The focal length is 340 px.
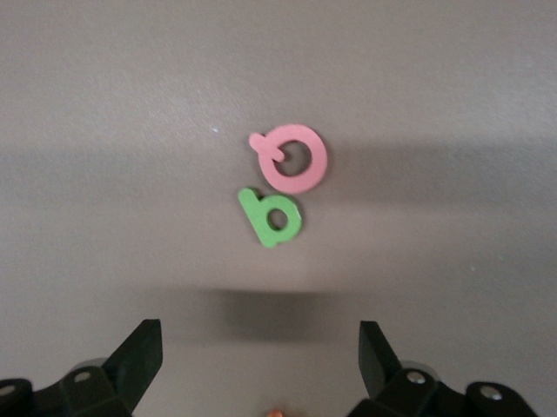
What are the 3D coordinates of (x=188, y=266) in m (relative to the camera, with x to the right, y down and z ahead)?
(-0.051, 0.030, 0.186)

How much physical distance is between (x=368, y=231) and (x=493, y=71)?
0.093m

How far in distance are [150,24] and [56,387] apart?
0.519 ft

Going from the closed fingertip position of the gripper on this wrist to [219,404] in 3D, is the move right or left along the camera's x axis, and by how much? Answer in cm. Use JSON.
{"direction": "left", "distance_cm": 2.7}

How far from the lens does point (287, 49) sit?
0.160 metres

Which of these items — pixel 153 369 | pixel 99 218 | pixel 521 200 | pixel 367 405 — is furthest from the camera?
pixel 99 218

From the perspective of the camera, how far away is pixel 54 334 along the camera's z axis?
20.4 centimetres

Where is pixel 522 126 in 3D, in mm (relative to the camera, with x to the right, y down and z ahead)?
(113, -40, 156)

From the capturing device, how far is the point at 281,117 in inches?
6.54

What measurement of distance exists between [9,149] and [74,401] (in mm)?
157

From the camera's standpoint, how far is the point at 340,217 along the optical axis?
173 millimetres

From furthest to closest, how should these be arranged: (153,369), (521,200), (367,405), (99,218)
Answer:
1. (99,218)
2. (521,200)
3. (153,369)
4. (367,405)

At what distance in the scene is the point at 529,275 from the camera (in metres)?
0.169

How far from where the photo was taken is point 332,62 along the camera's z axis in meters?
0.159

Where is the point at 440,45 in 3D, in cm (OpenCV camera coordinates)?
(7.3, -7.6, 15.3)

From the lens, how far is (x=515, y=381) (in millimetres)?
181

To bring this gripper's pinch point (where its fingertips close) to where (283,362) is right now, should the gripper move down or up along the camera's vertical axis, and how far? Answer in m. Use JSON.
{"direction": "down", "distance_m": 0.024}

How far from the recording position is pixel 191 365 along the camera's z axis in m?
0.198

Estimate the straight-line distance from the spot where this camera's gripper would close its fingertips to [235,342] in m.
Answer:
0.035

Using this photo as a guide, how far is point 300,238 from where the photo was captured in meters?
0.177

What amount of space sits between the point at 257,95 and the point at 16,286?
0.594ft

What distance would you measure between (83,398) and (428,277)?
15.6 cm

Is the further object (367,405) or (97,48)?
(97,48)

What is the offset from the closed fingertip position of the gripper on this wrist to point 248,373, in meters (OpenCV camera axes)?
(-0.009, 0.032, 0.032)

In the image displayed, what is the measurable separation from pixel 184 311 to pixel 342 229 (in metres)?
0.101

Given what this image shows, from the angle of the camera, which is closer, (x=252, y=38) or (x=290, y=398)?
(x=252, y=38)

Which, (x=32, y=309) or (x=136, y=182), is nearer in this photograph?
(x=136, y=182)
